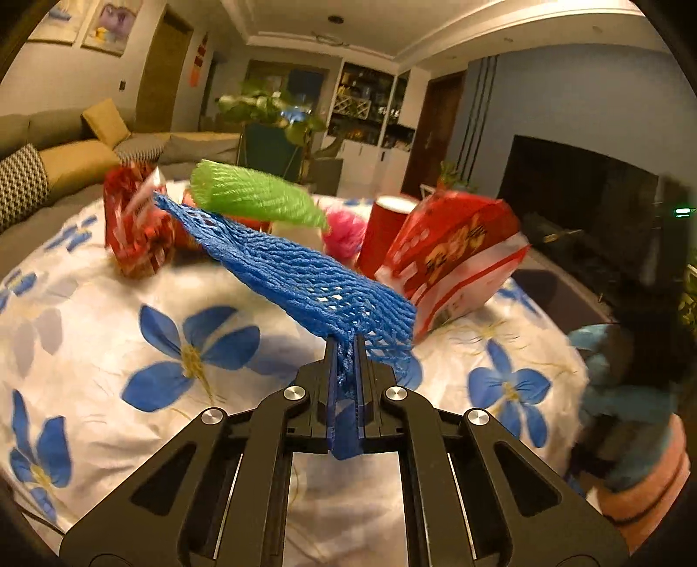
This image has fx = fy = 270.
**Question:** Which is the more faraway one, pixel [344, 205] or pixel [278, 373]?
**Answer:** Pixel [344, 205].

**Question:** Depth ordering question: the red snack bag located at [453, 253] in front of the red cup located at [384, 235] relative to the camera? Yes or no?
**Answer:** Yes.

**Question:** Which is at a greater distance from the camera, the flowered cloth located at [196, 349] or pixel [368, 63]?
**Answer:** Pixel [368, 63].

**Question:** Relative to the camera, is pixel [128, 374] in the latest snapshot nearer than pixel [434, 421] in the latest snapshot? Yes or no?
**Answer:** No.

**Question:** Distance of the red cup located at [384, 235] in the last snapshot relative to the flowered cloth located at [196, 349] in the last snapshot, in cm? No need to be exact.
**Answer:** 19 cm.

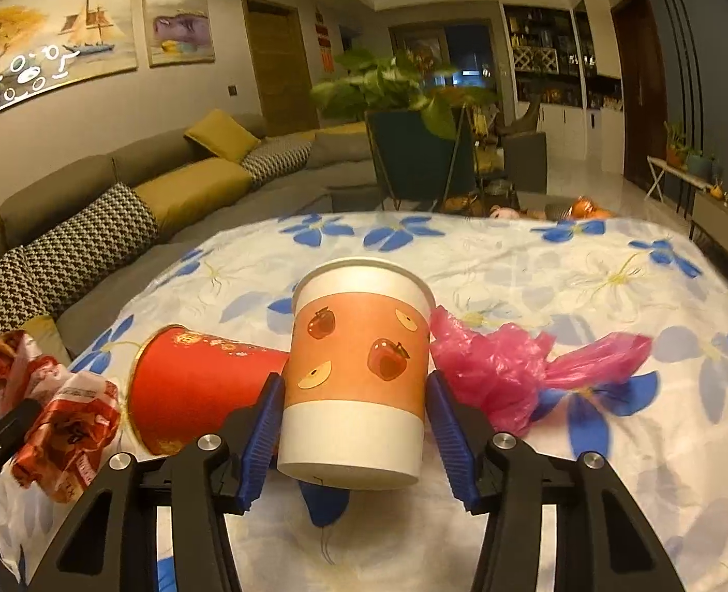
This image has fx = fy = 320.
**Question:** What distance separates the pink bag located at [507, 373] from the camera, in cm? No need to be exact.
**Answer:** 12 cm.

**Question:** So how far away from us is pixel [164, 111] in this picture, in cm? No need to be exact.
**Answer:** 143 cm.

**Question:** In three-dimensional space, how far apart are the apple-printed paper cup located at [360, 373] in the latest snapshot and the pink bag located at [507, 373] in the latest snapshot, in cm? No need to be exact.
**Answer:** 6 cm.

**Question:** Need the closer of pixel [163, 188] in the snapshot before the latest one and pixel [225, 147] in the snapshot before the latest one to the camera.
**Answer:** Pixel [163, 188] in the snapshot before the latest one.

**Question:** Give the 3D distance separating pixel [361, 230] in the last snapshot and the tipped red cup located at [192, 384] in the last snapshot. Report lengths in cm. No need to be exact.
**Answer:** 29 cm.

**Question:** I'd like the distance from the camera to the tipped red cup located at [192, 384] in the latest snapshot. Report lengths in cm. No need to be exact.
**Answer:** 13 cm.

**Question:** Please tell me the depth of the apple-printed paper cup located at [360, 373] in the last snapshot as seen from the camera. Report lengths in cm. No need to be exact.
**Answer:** 10 cm.

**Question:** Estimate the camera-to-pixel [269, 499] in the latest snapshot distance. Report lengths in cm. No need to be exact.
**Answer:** 13 cm.

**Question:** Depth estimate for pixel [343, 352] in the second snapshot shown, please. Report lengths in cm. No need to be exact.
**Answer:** 11 cm.

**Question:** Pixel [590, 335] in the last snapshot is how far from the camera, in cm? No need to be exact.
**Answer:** 17 cm.

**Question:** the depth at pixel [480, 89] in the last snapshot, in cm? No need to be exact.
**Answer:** 37 cm.

